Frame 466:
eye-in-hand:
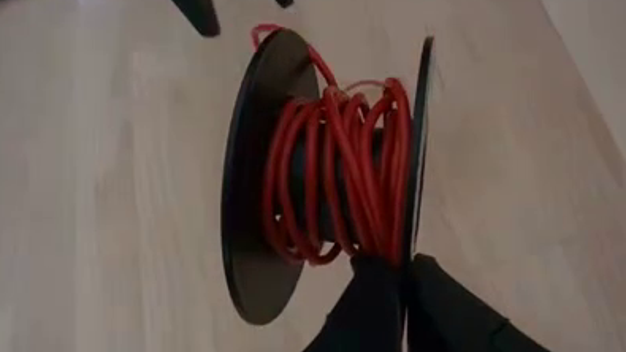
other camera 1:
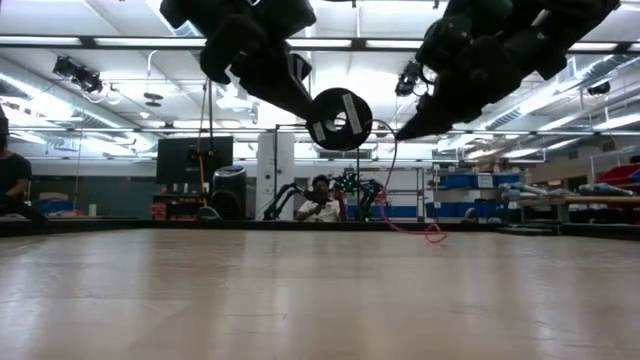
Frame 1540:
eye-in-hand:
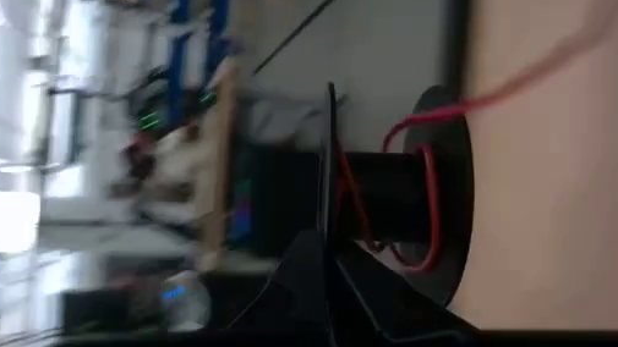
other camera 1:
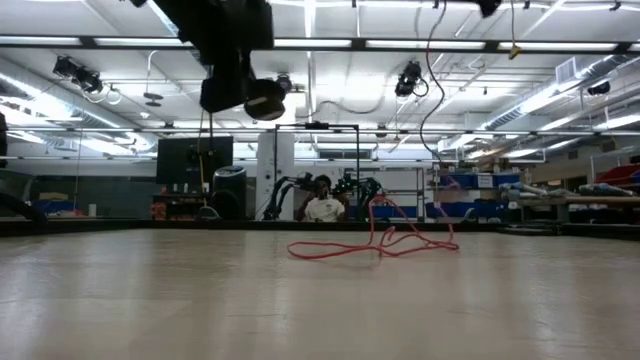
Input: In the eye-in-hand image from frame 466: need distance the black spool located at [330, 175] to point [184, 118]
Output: 24.2 centimetres
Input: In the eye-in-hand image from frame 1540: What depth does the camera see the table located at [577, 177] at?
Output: 28.8 centimetres
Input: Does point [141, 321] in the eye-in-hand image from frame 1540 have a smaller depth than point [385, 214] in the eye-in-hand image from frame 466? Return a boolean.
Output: false
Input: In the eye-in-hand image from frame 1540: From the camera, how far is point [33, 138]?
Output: 393.0 centimetres
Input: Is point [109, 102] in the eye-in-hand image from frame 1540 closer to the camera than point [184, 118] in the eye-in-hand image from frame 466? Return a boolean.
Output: false
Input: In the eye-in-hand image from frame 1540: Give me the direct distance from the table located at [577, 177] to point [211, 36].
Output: 538.2 centimetres
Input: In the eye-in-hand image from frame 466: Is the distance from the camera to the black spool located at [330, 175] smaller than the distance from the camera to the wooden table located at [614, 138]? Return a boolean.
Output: true
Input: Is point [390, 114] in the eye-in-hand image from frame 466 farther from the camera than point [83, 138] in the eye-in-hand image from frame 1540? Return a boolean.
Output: false
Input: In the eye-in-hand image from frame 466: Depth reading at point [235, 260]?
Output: 10.6 centimetres
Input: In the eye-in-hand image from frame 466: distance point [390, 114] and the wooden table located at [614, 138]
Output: 17.9 centimetres
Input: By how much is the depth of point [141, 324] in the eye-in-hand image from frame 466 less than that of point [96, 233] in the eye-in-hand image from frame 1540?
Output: 359.4 centimetres
